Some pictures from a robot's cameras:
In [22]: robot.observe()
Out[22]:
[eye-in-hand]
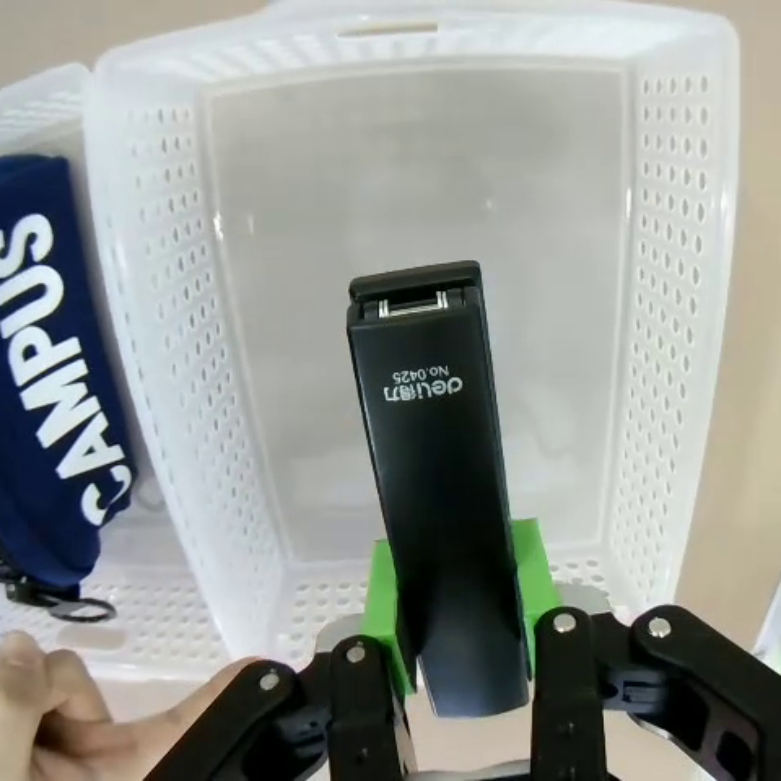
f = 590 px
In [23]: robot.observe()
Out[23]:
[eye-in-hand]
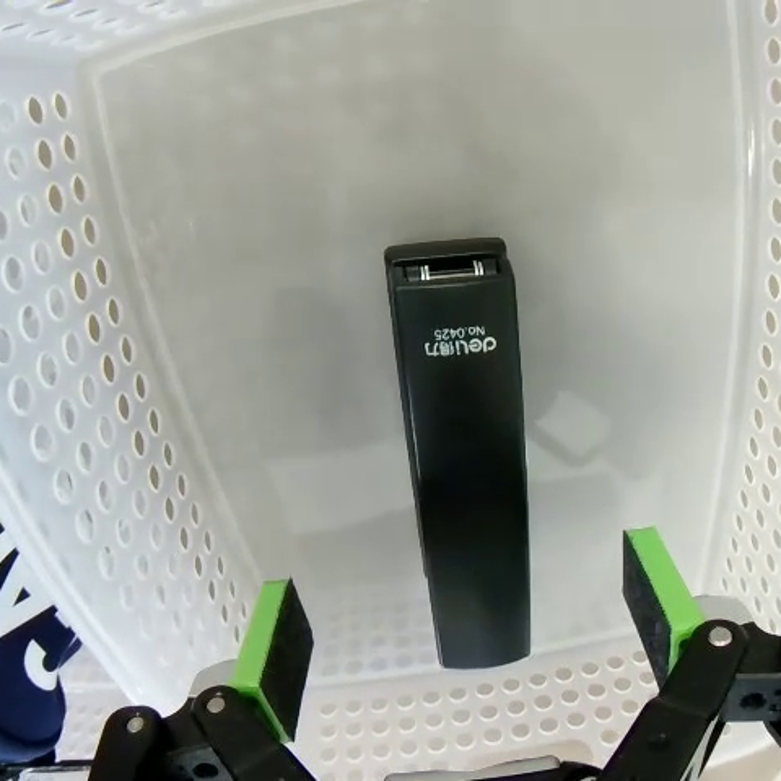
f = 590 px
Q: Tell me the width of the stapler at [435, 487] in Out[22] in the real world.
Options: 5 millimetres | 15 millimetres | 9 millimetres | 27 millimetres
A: 27 millimetres
